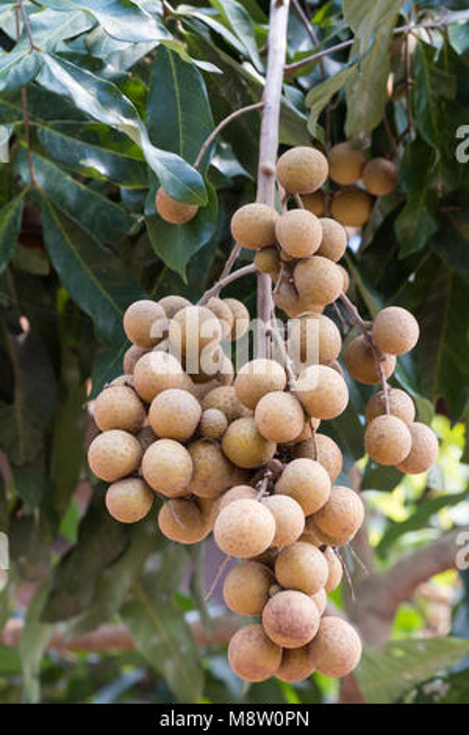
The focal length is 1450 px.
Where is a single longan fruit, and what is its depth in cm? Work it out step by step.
Location: (335, 648)
Edge pixels: (335, 616), (335, 677)
Apparent span = 677 − 616 = 61 px
Actual span ≈ 2.5 cm
Depth = focal length × actual span / apparent span = 1450 × 2.5 / 61 = 59.4 cm
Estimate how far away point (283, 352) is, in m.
0.627
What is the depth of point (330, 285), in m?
0.649
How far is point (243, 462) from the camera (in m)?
0.612
